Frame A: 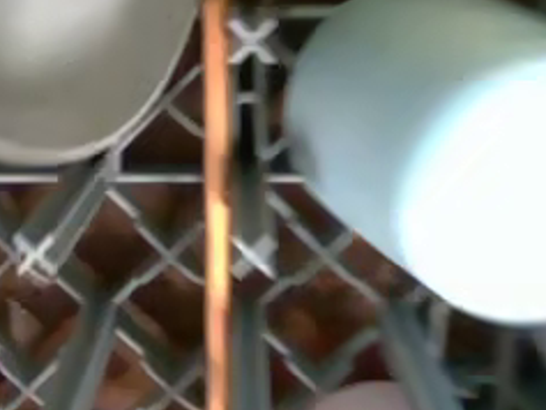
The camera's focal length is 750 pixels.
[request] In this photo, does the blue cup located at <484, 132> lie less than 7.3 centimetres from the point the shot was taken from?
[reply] no
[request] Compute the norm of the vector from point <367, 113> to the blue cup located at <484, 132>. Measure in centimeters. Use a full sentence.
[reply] In the real scene, point <367, 113> and the blue cup located at <484, 132> are separated by 3.0 centimetres, point to point.
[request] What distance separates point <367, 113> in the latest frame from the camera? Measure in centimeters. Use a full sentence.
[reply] The image puts point <367, 113> in the latest frame at a depth of 16.3 centimetres.
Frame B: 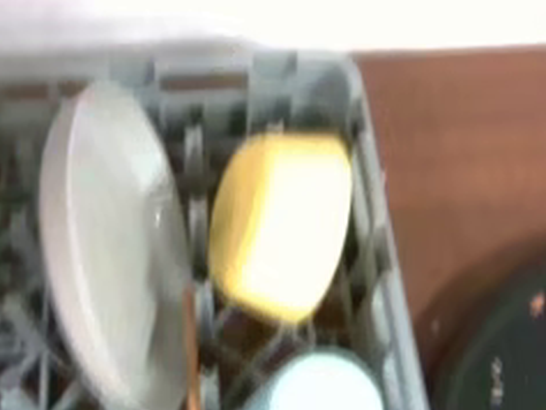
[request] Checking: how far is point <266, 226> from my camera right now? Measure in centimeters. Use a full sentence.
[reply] Relative to the camera, point <266, 226> sits at a depth of 40.8 centimetres.
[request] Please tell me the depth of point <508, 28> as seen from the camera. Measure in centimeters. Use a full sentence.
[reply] Looking through the camera, point <508, 28> is about 63.1 centimetres away.
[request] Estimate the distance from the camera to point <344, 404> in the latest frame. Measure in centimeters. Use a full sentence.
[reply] The image puts point <344, 404> in the latest frame at a depth of 36.3 centimetres.
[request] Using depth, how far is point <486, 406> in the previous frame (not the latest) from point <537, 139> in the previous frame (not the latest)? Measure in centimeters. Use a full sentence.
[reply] distance from point <486, 406> in the previous frame (not the latest) to point <537, 139> in the previous frame (not the latest) is roughly 17.5 centimetres
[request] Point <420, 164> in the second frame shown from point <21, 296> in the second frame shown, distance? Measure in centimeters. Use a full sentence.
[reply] The distance from point <420, 164> in the second frame shown to point <21, 296> in the second frame shown is 30.9 centimetres.
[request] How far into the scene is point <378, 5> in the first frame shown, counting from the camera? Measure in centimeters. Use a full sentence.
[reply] Relative to the camera, point <378, 5> in the first frame shown sits at a depth of 19.8 centimetres.
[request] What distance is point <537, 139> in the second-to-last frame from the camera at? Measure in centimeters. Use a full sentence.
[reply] Looking through the camera, point <537, 139> in the second-to-last frame is about 14.2 centimetres away.
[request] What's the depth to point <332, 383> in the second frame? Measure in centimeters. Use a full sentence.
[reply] The distance from the camera to point <332, 383> in the second frame is 36.7 centimetres.
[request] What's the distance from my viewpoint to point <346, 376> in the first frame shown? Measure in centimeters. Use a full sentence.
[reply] Relative to the camera, point <346, 376> in the first frame shown sits at a depth of 28.1 centimetres.
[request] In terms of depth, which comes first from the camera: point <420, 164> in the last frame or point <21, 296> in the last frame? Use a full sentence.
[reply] For point <420, 164> in the last frame versus point <21, 296> in the last frame, closer to the camera is point <21, 296> in the last frame.
